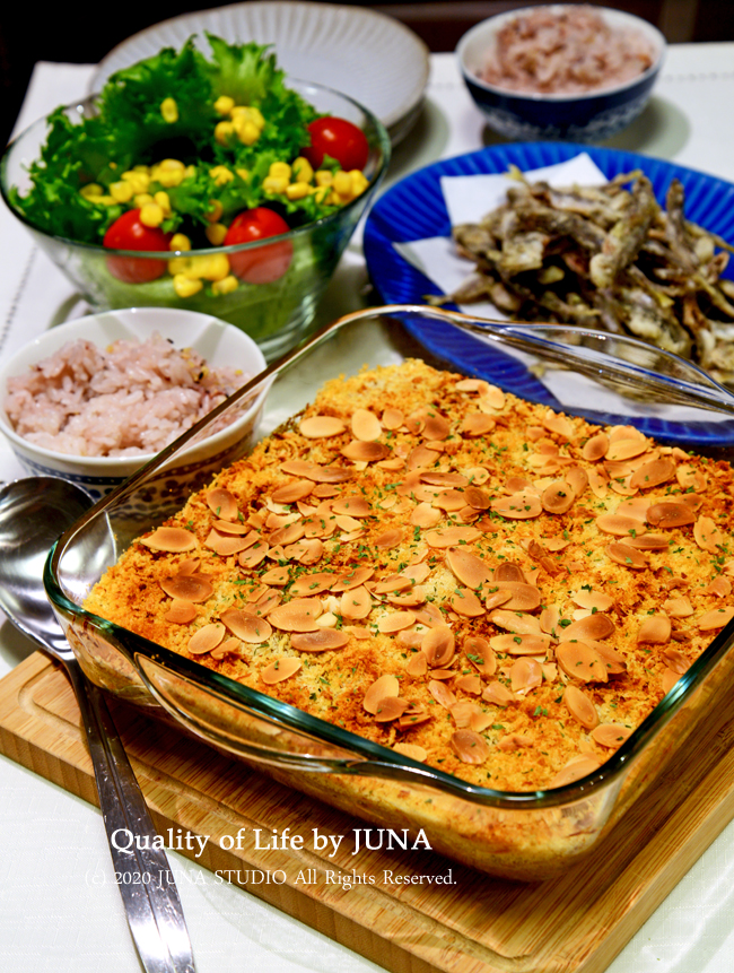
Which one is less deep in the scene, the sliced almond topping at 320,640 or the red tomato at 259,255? The sliced almond topping
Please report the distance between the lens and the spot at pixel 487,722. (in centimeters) 49.1 centimeters
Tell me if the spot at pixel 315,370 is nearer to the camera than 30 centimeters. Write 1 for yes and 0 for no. 0
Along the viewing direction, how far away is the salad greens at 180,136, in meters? 0.721 meters
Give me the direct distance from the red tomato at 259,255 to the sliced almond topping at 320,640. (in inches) 8.6 inches
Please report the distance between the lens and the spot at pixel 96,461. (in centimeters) 58.6 centimeters
